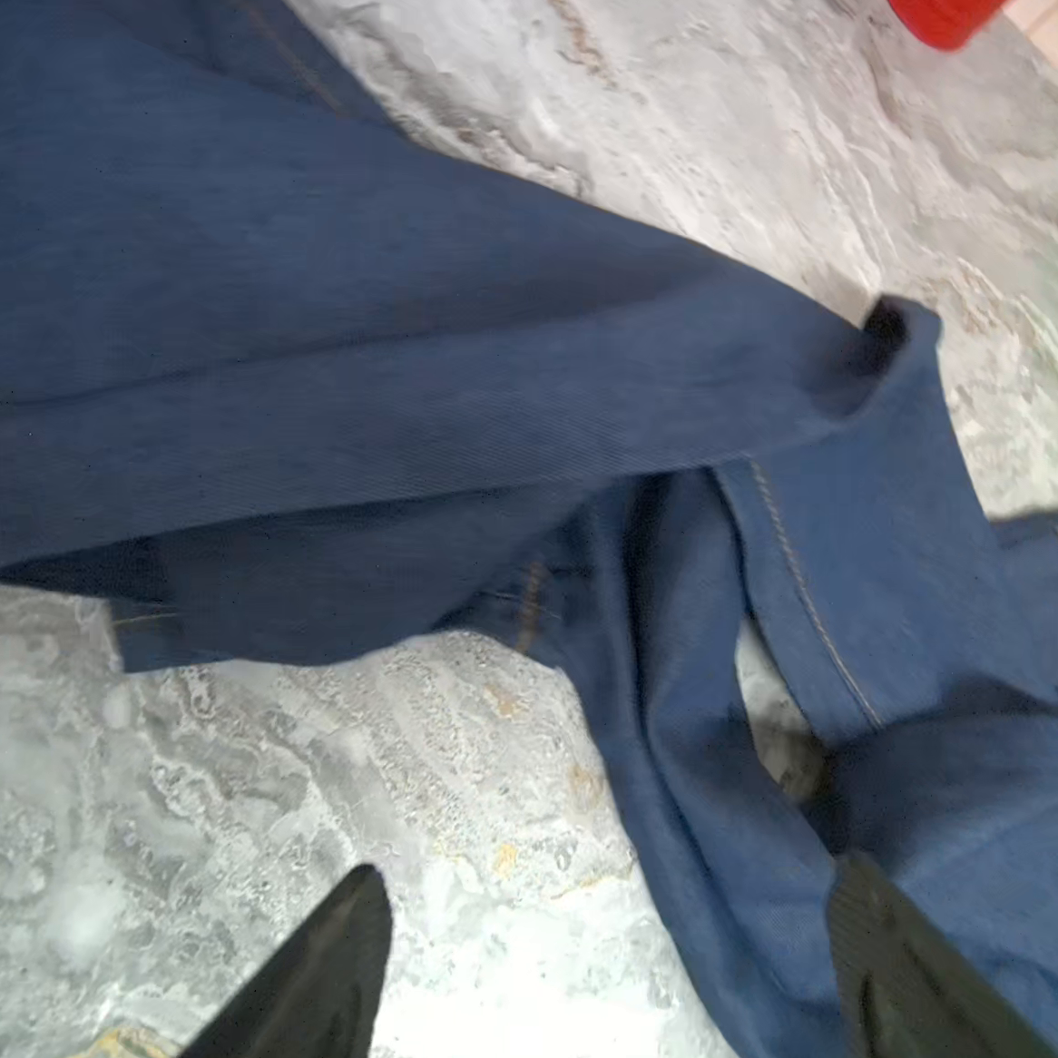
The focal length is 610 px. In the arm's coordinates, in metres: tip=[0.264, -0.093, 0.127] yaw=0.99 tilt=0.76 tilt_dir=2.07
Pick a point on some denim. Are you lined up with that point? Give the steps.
Denim: pixel (375, 398)
Spot straight below the gripper: (455, 775)
Error right in the image ≈ -0.034 m
Error up in the image ≈ 0.100 m
Image right, in the arm's axes = (cos(yaw), sin(yaw)) = (cos(0.99), sin(0.99)) = (0.549, 0.836)
Image up, in the arm's axes = (-sin(yaw), cos(yaw)) = (-0.836, 0.549)
Move = error right × image right + error up × image up = -0.034 × (0.549, 0.836) + 0.100 × (-0.836, 0.549) = (-0.102, 0.026) m
New position = tip + move = (0.264, -0.093) + (-0.102, 0.026) = (0.162, -0.067) m
Distance to move = √((-0.102)² + 0.026²) = 0.105 m
Lined up (within 0.02 m)? 0.105 ≥ 0.02, so no
